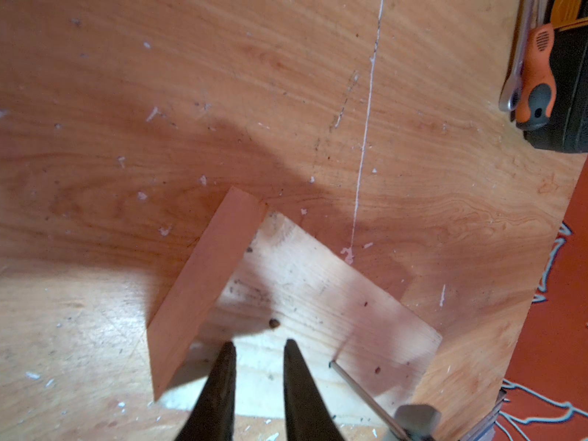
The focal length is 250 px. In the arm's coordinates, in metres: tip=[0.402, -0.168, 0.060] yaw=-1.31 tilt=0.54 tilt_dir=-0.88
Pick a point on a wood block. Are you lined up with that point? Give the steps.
Wood block: pixel (289, 291)
Going straight down, the gripper lands at: (251, 343)
Gap right in the picture ~ 0.018 m
Gap up in the picture ~ 0.017 m
Picture right, in the arm's axes = (cos(yaw), sin(yaw)) = (cos(-1.31), sin(-1.31)) = (0.258, -0.966)
Picture up, in the arm's axes = (-sin(yaw), cos(yaw)) = (0.966, 0.258)
Move = gap right * picture right + gap up * picture up = 0.018 * (0.258, -0.966) + 0.017 * (0.966, 0.258) = (0.021, -0.013) m
New position = tip + move = (0.402, -0.168) + (0.021, -0.013) = (0.423, -0.181) m
Distance to move = sqrt(0.021**2 + (-0.013)**2) = 0.025 m
Lined up (within 0.02 m)? 0.025 >= 0.02, so no
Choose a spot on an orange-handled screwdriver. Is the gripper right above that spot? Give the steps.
Orange-handled screwdriver: pixel (534, 109)
Going straight down, the gripper lands at: (251, 343)
Gap right in the picture ~ 0.314 m
Gap up in the picture ~ 0.102 m
Picture right, in the arm's axes = (cos(yaw), sin(yaw)) = (cos(-1.31), sin(-1.31)) = (0.258, -0.966)
Picture up, in the arm's axes = (-sin(yaw), cos(yaw)) = (0.966, 0.258)
Move = gap right * picture right + gap up * picture up = 0.314 * (0.258, -0.966) + 0.102 * (0.966, 0.258) = (0.180, -0.277) m
New position = tip + move = (0.402, -0.168) + (0.180, -0.277) = (0.582, -0.445) m
Distance to move = sqrt(0.180**2 + (-0.277)**2) = 0.330 m
Lined up (within 0.02 m)? 0.330 >= 0.02, so no
